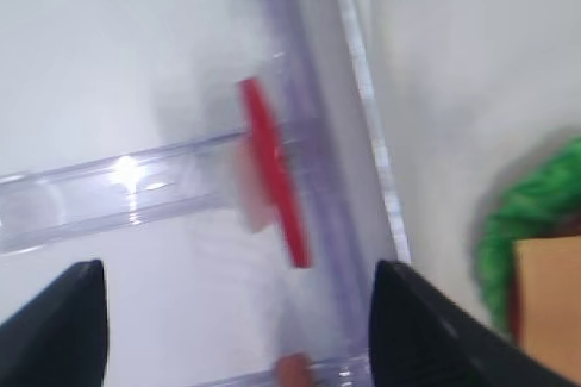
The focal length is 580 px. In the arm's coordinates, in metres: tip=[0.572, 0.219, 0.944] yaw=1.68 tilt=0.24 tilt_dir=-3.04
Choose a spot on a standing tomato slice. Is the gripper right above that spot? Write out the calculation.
Standing tomato slice: at (272, 169)
Where the gripper would land: (233, 160)
Offset right in the image ≈ 0.015 m
Offset up in the image ≈ 0.004 m
Image right, in the arm's axes = (cos(yaw), sin(yaw)) = (cos(1.68), sin(1.68)) = (-0.109, 0.994)
Image up, in the arm's axes = (-sin(yaw), cos(yaw)) = (-0.994, -0.109)
Move = offset right × image right + offset up × image up = 0.015 × (-0.109, 0.994) + 0.004 × (-0.994, -0.109) = (-0.006, 0.014) m
New position = tip + move = (0.572, 0.219) + (-0.006, 0.014) = (0.566, 0.233) m
Distance to move = √((-0.006)² + 0.014²) = 0.015 m
Lined up (within 0.02 m)? 0.015 < 0.02, so yes
